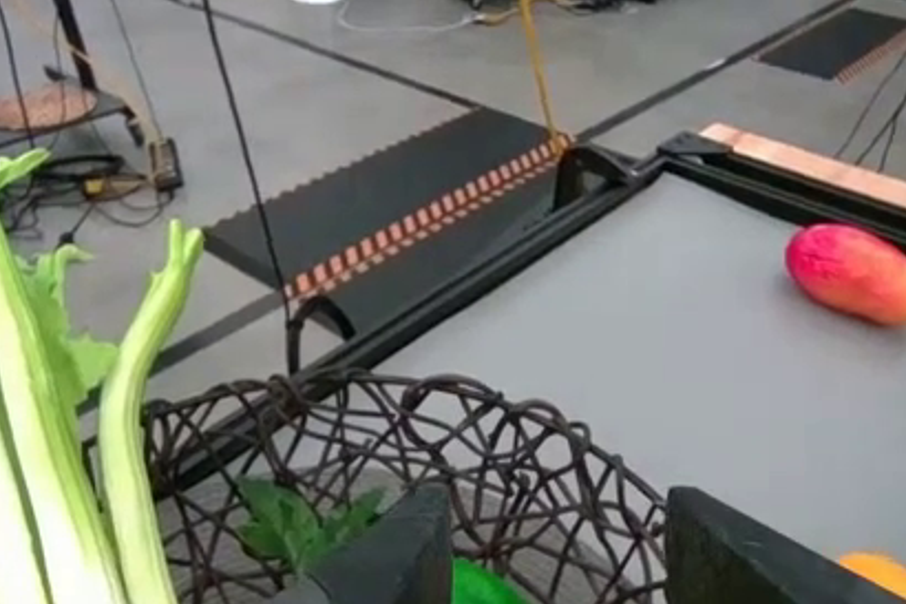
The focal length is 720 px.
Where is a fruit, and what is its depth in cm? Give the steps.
Location: (851, 271)
Edges: (846, 313), (872, 235)
Span in pixels = √((872 − 846)² + (313 − 235)²) = 82 px
Real span ≈ 6.1 cm
Distance from the camera = focal length × real span ÷ span in pixels = 720 × 6.1 ÷ 82 = 53.6 cm
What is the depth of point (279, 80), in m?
3.197
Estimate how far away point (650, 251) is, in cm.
62.9
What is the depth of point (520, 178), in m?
2.549
